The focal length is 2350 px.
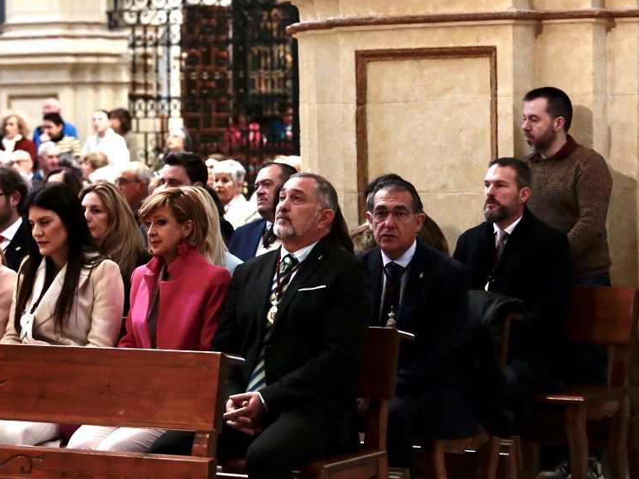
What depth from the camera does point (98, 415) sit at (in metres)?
7.26

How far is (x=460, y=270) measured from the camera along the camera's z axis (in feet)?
30.2

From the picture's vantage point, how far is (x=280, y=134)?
24.0 meters

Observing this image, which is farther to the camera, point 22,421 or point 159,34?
point 159,34

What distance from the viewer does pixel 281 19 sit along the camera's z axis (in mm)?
22890

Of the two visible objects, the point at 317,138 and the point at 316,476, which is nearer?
the point at 316,476

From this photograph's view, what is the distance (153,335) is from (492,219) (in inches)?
73.7

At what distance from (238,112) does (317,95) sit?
1250cm

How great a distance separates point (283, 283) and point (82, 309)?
1.16m

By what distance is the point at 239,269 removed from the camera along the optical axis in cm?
874

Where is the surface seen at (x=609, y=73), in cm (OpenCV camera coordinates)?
(138, -79, 1114)

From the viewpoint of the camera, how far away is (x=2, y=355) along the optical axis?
24.5ft

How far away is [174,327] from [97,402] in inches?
64.7

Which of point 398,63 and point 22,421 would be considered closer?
point 22,421

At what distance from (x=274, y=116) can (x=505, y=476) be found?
1419cm

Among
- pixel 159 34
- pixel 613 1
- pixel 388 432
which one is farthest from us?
pixel 159 34

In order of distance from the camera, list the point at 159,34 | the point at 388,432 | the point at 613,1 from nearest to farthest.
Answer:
the point at 388,432 → the point at 613,1 → the point at 159,34

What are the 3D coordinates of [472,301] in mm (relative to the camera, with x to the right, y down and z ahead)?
(633, 257, 9695)

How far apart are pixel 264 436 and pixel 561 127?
327cm

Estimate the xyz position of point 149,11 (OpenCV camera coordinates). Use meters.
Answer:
(-1.89, -2.54, 26.13)

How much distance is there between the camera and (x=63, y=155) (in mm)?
18955

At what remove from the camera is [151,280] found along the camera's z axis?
913cm

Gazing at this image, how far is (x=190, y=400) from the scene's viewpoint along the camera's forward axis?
708cm
